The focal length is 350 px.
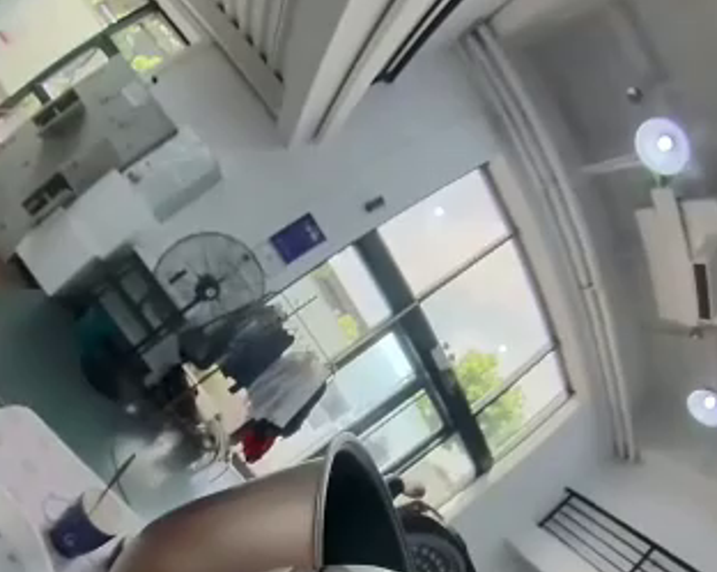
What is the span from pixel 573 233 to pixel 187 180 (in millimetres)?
4101

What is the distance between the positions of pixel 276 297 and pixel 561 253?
126.20 inches

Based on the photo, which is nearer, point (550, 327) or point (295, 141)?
point (295, 141)

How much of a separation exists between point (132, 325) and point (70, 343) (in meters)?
0.56

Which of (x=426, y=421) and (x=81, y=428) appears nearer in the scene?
(x=81, y=428)

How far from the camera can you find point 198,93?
2942 millimetres

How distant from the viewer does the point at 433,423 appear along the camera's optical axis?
398.1 cm

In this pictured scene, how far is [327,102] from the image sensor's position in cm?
259.3

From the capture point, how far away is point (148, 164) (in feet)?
8.13

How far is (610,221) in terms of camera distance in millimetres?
4122

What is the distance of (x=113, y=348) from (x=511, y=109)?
4.32 m

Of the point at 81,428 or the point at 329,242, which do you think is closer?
the point at 81,428

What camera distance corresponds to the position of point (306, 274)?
3.27m

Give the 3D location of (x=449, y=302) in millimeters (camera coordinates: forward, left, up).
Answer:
(4079, -1045, -163)

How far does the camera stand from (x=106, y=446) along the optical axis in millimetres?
1633

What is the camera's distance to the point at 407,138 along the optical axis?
3.67 m

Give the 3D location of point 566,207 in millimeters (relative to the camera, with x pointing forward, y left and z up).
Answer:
(4004, -2409, 1013)

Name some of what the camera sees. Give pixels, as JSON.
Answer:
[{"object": "inner pot", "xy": [230, 536]}]
